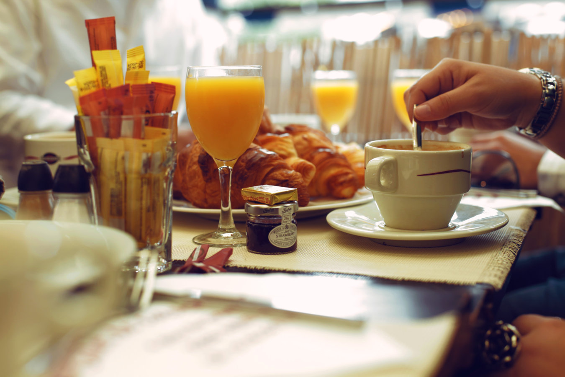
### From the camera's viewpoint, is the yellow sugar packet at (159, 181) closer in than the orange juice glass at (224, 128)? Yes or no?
Yes.

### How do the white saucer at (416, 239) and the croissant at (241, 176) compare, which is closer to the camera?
The white saucer.

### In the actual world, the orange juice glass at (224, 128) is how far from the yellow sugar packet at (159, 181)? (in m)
Roughly 0.115 m.

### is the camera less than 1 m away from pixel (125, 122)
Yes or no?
Yes.

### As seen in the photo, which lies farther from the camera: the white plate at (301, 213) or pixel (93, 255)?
The white plate at (301, 213).

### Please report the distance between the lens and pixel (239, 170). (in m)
Roughly 0.724 m.

